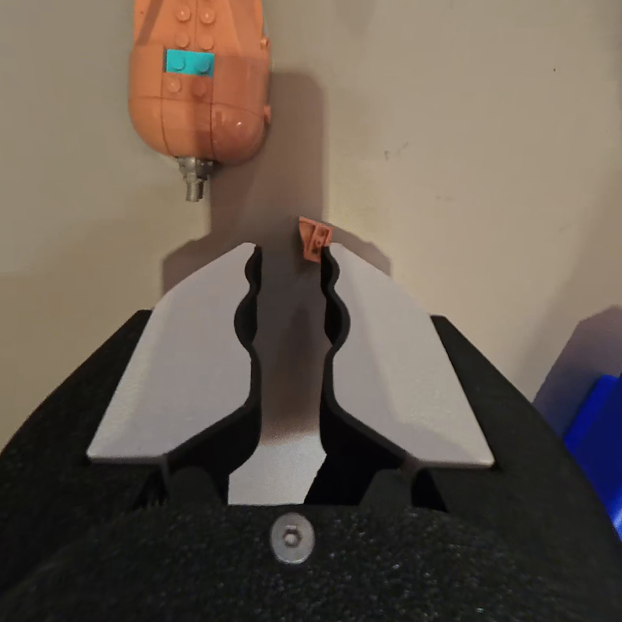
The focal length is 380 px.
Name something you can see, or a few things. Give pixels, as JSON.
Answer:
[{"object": "small brown brick", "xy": [314, 240]}]

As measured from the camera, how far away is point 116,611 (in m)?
0.046

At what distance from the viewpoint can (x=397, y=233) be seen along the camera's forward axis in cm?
16.5

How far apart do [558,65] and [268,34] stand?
0.390ft

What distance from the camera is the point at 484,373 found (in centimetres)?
8.4

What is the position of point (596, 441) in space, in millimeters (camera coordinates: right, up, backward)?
(108, -48, -157)

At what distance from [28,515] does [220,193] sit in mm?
127

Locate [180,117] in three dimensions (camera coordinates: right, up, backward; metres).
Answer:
(-0.044, 0.065, -0.118)

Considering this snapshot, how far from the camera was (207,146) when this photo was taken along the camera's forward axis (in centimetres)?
12.6

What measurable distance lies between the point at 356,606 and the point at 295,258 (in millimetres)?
130

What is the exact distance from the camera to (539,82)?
0.152 metres

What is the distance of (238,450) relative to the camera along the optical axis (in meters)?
0.076

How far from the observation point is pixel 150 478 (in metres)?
0.063

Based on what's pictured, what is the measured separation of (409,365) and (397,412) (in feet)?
0.043

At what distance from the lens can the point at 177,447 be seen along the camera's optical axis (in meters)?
0.066
